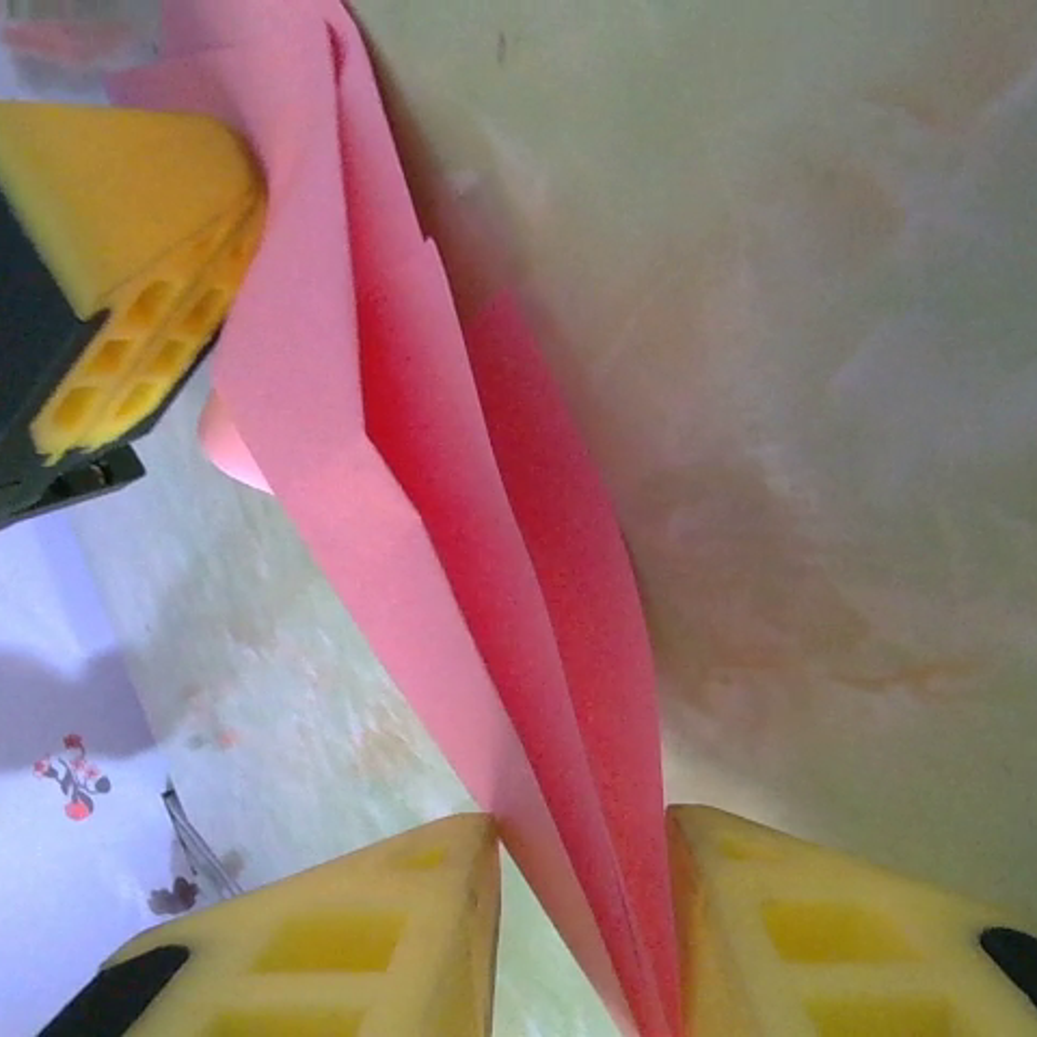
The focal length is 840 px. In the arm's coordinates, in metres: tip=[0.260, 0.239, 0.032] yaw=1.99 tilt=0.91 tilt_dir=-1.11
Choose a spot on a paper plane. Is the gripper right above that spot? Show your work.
Paper plane: at (333, 389)
Going straight down, the gripper lands at: (581, 849)
Error right in the image: about -0.053 m
Error up in the image: about 0.040 m
Image right, in the arm's axes = (cos(yaw), sin(yaw)) = (cos(1.99), sin(1.99)) = (-0.407, 0.913)
Image up, in the arm's axes = (-sin(yaw), cos(yaw)) = (-0.913, -0.407)
Move = error right * image right + error up * image up = -0.053 * (-0.407, 0.913) + 0.040 * (-0.913, -0.407) = (-0.015, -0.065) m
New position = tip + move = (0.260, 0.239) + (-0.015, -0.065) = (0.245, 0.174) m
Distance to move = sqrt((-0.015)^2 + (-0.065)^2) = 0.067 m
Lined up (within 0.02 m)? 0.067 >= 0.02, so no
